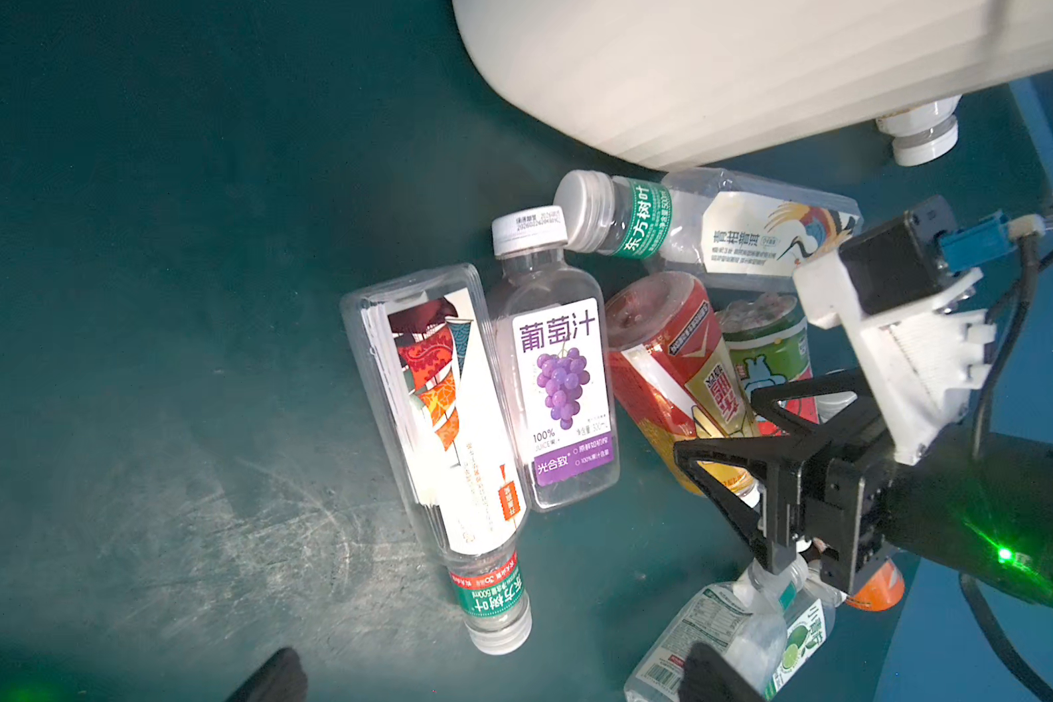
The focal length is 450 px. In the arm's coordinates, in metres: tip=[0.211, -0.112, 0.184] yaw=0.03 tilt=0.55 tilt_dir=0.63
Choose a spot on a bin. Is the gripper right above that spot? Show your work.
Bin: at (724, 61)
Where the gripper would land: (352, 439)
Error right in the picture ~ 0.129 m
Error up in the picture ~ 0.155 m
Picture right, in the arm's axes = (cos(yaw), sin(yaw)) = (cos(0.03), sin(0.03)) = (1.000, 0.030)
Picture up, in the arm's axes = (-sin(yaw), cos(yaw)) = (-0.030, 1.000)
Move = error right * picture right + error up * picture up = 0.129 * (1.000, 0.030) + 0.155 * (-0.030, 1.000) = (0.124, 0.159) m
Goal = tip + move = (0.211, -0.112) + (0.124, 0.159) = (0.335, 0.047) m
Length of the move = sqrt(0.124**2 + 0.159**2) = 0.202 m
Lined up (within 0.02 m)? 0.202 >= 0.02, so no
